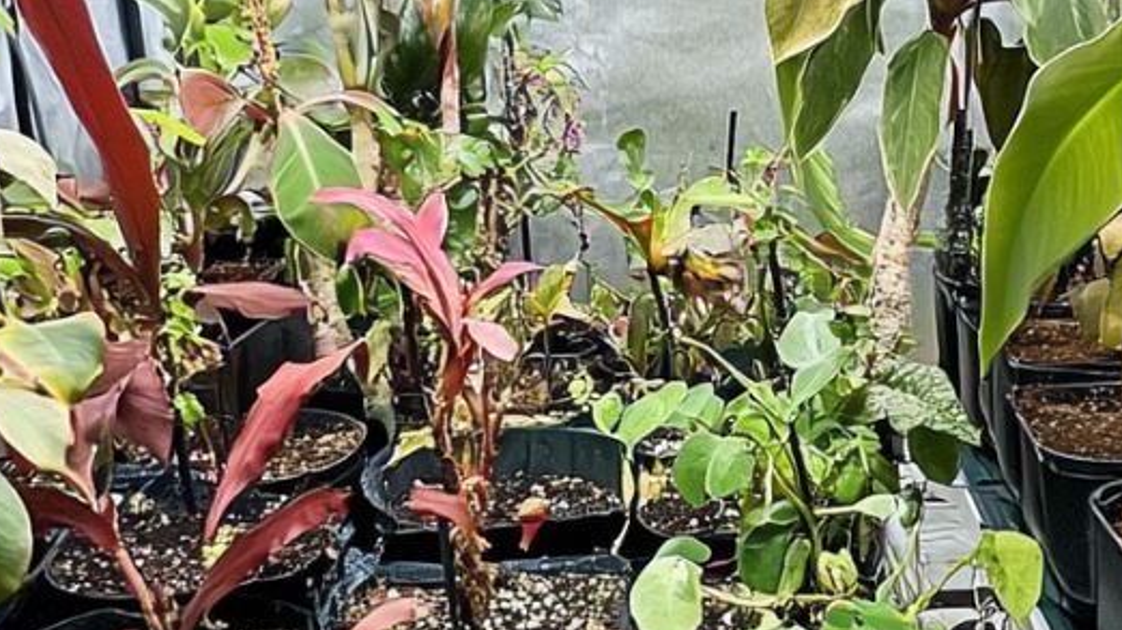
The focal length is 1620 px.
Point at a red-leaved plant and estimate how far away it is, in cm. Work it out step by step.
Position in the image: (452, 375)
Endpoints: (415, 209), (482, 622)
Size in pixels = sqrt((482 - 415)^2 + (622 - 209)^2) = 418 px
True size: about 29.6 cm
Depth = focal length * true size / size in pixels = 1620 * 29.6 / 418 = 114.7 cm
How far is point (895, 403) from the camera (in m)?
0.959
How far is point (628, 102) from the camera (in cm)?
216.6
